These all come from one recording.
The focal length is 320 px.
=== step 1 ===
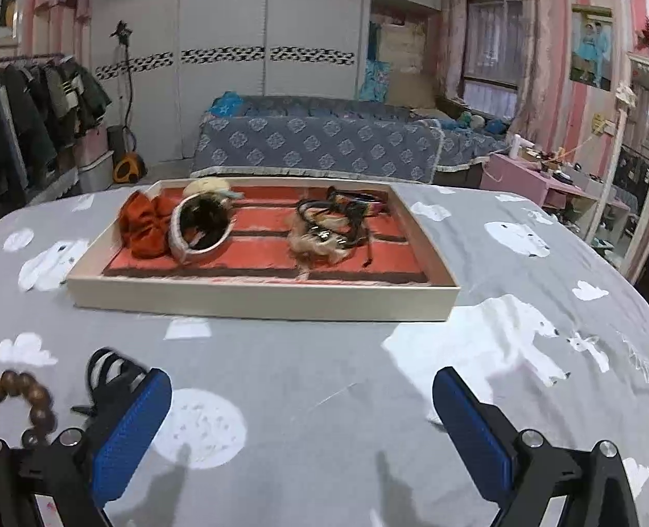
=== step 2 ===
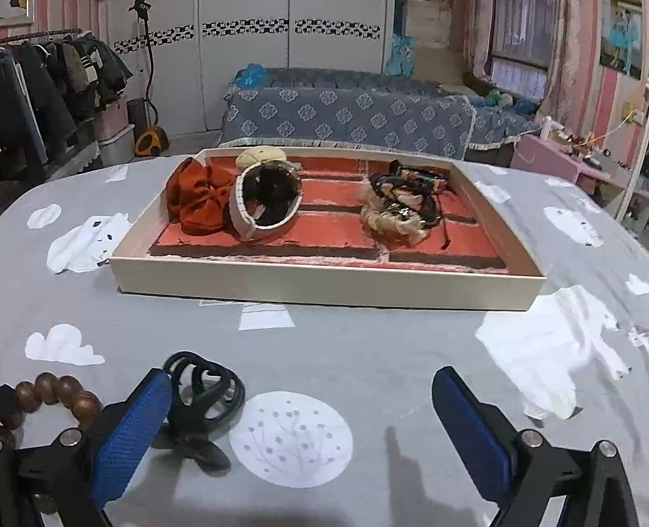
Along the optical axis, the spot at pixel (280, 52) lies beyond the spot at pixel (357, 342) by 257.8 cm.
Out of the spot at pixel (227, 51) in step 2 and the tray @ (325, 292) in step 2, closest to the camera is the tray @ (325, 292) in step 2.
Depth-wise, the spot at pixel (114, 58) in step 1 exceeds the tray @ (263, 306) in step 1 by 207.7 cm.
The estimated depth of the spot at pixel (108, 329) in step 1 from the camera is 20.9 cm.
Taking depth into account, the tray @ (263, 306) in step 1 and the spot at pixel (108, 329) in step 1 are 13.0 cm apart.
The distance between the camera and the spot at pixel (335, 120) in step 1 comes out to 146.9 cm.
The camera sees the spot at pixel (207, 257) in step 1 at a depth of 29.6 cm.
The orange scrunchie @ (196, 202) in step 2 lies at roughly 27.0 cm from the camera.
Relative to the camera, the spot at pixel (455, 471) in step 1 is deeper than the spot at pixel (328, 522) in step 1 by 2.5 cm.
